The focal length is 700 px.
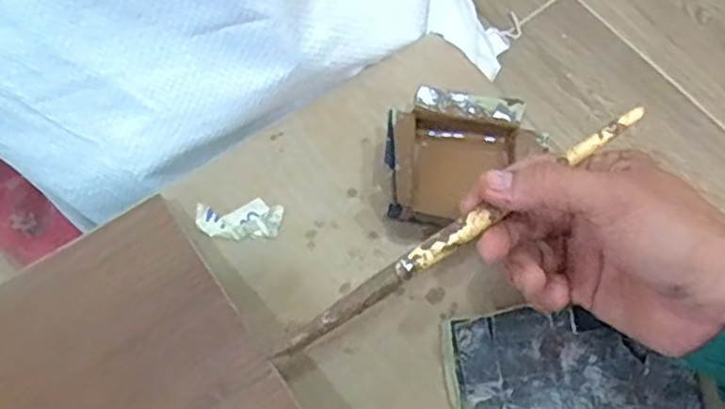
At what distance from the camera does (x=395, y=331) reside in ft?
1.235

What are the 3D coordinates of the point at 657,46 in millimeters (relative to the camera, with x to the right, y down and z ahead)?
(354, -189, 844)

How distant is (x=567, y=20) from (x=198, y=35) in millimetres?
615

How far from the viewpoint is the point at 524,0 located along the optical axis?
86.7 cm

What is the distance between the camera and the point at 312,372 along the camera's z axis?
366 millimetres

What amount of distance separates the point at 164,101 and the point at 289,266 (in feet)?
0.369

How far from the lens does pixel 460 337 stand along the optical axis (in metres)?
0.371

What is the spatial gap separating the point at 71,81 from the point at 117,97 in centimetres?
2.4

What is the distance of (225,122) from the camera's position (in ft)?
1.321

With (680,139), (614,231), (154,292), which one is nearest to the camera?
(614,231)

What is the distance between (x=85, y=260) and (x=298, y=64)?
0.502 feet

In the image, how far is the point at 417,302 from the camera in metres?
0.383

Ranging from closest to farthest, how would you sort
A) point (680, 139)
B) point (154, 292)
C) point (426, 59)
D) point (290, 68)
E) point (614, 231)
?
point (614, 231) < point (154, 292) < point (290, 68) < point (426, 59) < point (680, 139)

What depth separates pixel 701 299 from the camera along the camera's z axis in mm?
292

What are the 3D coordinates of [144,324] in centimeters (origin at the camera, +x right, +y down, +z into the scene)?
(-10.3, 5.7, 33.4)

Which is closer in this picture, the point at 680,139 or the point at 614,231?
the point at 614,231

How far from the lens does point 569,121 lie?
801 mm

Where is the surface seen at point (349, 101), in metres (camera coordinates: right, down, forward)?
(-0.008, -0.063, 0.432)

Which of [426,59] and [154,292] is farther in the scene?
[426,59]

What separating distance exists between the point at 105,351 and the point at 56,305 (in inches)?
1.62

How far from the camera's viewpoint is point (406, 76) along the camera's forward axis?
1.436 ft

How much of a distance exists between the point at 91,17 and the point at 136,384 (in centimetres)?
17.5

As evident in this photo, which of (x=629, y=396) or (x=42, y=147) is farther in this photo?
(x=42, y=147)
